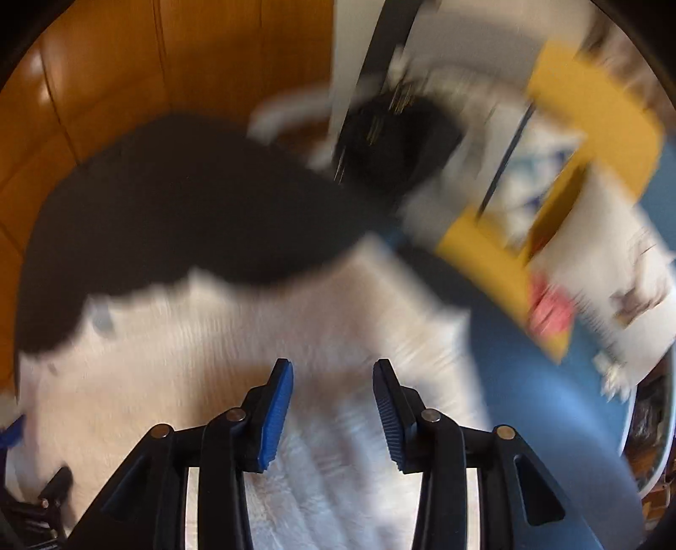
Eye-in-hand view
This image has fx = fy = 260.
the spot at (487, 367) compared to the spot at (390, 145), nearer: the spot at (487, 367)
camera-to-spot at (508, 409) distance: 6.8 inches
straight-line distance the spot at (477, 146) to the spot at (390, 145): 7.6 inches
